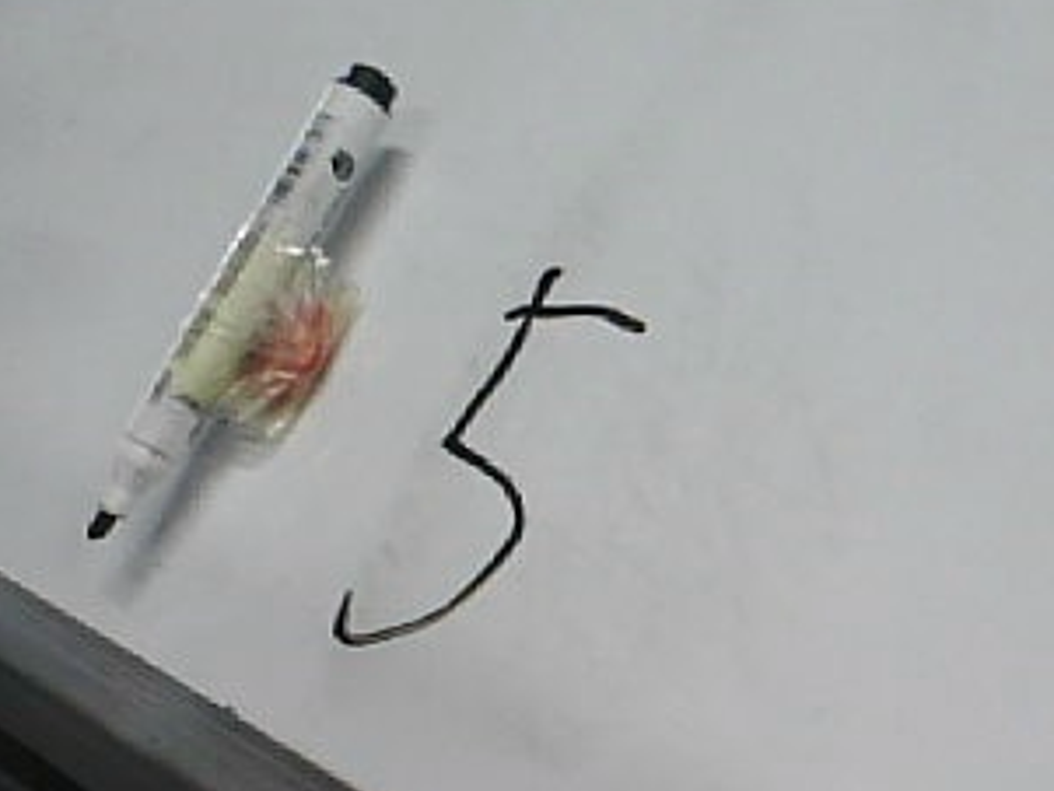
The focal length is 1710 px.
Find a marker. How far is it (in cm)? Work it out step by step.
Position in the image: (334, 155)
Edge pixels: (95, 537), (381, 75)
Apparent size = √((381 − 95)² + (537 − 75)²) = 543 px
True size ≈ 13.7 cm
Distance from the camera = focal length × true size / apparent size = 1710 × 13.7 / 543 = 43.1 cm
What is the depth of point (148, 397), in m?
0.427
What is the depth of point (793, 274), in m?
0.355
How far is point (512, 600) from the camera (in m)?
0.362
